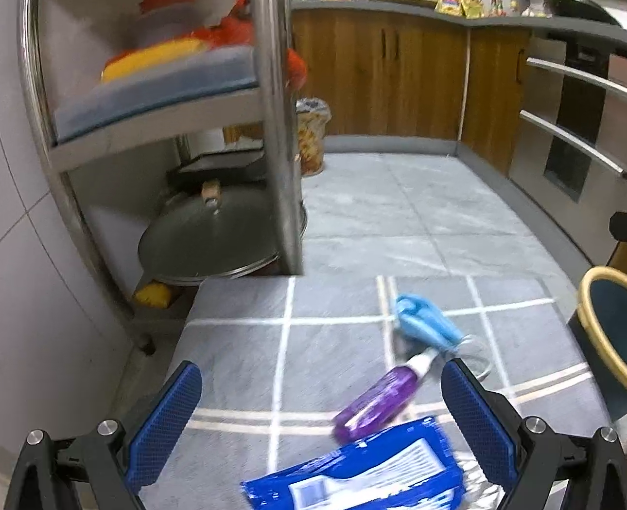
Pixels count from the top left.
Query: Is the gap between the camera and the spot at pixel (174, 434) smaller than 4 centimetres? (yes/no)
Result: no
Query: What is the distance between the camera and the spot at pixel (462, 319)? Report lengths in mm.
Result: It's about 331 millimetres away.
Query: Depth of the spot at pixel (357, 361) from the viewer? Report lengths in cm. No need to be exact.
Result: It's 30 centimetres away.
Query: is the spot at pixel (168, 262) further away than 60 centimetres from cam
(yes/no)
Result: no
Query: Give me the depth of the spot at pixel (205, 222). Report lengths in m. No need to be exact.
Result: Somewhere near 0.54 metres.
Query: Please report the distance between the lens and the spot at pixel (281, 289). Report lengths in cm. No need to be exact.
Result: It's 38 centimetres away.
